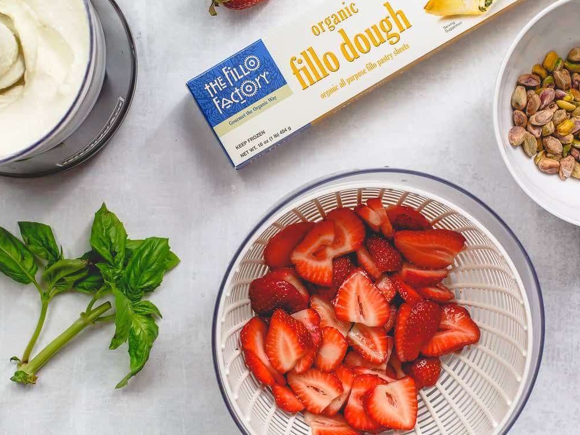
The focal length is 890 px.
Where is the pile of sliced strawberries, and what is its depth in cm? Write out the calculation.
Pixel: (355, 318)
Opposite edges: (306, 419), (414, 210)
Size in pixels = √((414 - 306)² + (419 - 210)²) = 235 px
Actual size ≈ 13.6 cm
Depth = focal length · actual size / size in pixels = 890 · 13.6 / 235 = 51.5 cm
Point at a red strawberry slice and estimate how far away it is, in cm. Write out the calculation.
Pixel: (429, 246)
Opposite edges: (394, 244), (462, 248)
Size in pixels = √((462 - 394)² + (248 - 244)²) = 68 px
Actual size ≈ 3.9 cm
Depth = focal length · actual size / size in pixels = 890 · 3.9 / 68 = 51.0 cm
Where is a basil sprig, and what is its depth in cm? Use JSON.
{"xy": [78, 274], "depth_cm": 54.0}
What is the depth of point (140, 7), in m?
0.543
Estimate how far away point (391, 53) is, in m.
0.518
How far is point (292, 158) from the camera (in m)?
0.546
